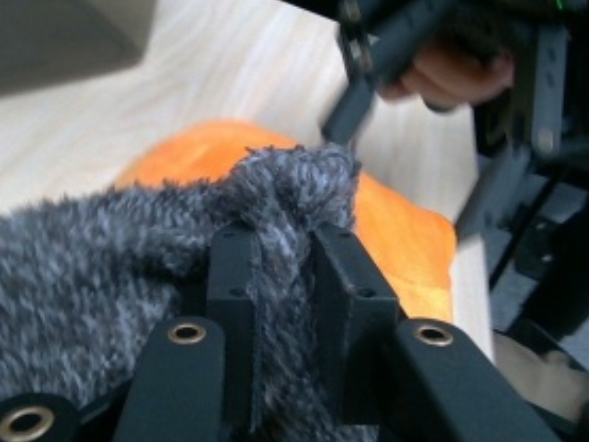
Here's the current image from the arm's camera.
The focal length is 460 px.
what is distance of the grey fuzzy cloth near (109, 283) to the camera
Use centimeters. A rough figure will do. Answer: Roughly 9 cm.
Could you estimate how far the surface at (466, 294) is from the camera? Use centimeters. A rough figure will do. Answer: Roughly 29 cm.
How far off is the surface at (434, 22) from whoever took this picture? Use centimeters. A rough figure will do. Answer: Roughly 19 cm.
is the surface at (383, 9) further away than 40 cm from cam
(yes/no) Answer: No.
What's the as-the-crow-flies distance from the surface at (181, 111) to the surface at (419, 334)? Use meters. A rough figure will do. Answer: Roughly 0.28 m.
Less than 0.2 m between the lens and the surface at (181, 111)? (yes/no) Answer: No.
